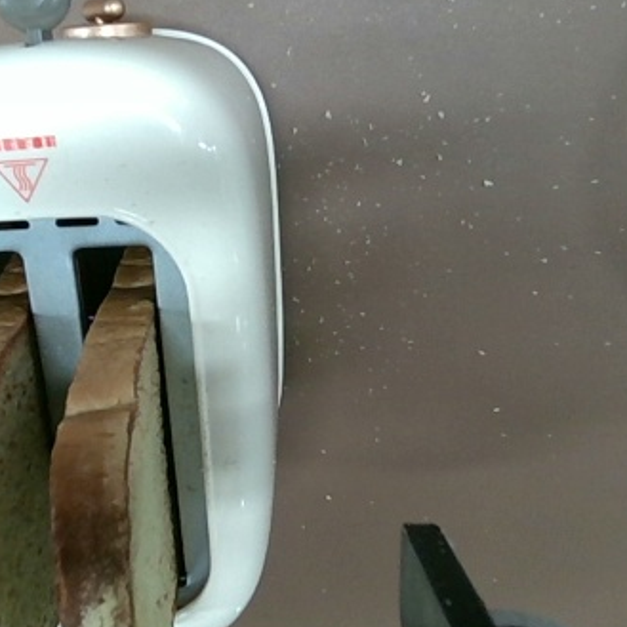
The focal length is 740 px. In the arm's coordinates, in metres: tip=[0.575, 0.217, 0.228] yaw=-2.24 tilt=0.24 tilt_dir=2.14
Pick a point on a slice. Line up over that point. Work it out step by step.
Slice: at (113, 526)
Where the gripper would land: (218, 380)
Error right in the picture: about -0.018 m
Error up in the picture: about -0.003 m
Picture right, in the arm's axes = (cos(yaw), sin(yaw)) = (cos(-2.24), sin(-2.24)) = (-0.620, -0.784)
Picture up, in the arm's axes = (-sin(yaw), cos(yaw)) = (0.784, -0.620)
Move = error right * picture right + error up * picture up = -0.018 * (-0.620, -0.784) + (-0.003) * (0.784, -0.620) = (0.009, 0.016) m
Target = tip + move = (0.575, 0.217) + (0.009, 0.016) = (0.584, 0.233) m
Length of the move = sqrt(0.009^2 + 0.016^2) = 0.018 m
Lined up to begin with (within 0.02 m)? 0.018 < 0.02, so yes
